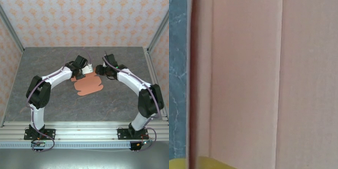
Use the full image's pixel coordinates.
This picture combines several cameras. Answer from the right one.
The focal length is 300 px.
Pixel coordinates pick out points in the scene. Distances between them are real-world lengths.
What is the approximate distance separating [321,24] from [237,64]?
0.047 meters

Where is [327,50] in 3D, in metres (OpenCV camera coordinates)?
(0.035, -0.017, 0.155)

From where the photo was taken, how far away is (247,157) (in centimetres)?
17.7

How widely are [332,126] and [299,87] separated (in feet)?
0.081

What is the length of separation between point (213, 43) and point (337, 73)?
6.6 centimetres

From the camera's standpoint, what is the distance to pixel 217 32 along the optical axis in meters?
0.167

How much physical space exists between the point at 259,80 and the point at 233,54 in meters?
0.020

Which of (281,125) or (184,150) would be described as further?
(184,150)

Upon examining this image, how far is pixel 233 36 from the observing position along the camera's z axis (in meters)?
0.166

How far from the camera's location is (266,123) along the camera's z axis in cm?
17.0

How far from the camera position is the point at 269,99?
168mm

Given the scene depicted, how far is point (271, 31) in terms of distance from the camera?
16.1cm

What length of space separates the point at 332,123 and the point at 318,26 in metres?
0.048

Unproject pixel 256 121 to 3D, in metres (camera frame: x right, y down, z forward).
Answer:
(0.001, 0.020, 0.172)

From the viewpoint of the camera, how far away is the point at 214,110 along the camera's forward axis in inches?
6.89

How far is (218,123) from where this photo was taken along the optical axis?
17.6cm

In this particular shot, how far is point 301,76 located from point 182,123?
0.079 meters

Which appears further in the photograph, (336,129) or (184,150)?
(184,150)

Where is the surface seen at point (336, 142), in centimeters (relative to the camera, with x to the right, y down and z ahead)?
(4.0, 2.8, 16.2)

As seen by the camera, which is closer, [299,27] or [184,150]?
[299,27]

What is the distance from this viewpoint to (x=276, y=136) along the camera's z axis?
170 millimetres
